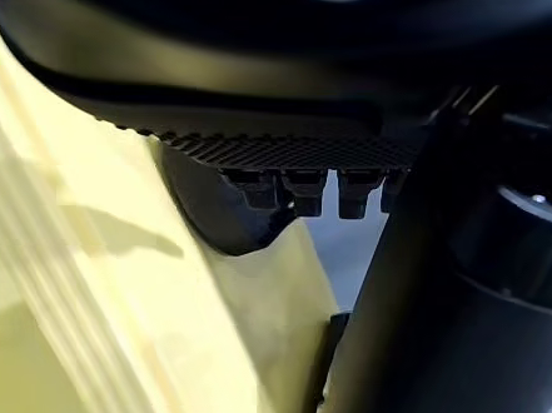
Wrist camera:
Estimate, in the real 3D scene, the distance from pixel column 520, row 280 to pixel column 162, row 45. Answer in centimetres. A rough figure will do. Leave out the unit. 5
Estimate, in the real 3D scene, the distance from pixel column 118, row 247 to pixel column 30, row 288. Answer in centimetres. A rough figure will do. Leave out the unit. 4
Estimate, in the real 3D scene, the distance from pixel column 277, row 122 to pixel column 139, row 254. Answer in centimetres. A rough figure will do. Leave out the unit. 21
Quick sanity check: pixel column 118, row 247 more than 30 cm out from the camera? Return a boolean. false
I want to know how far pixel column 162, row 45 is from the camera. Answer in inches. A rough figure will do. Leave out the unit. 2
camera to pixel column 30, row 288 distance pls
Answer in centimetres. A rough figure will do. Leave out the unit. 21
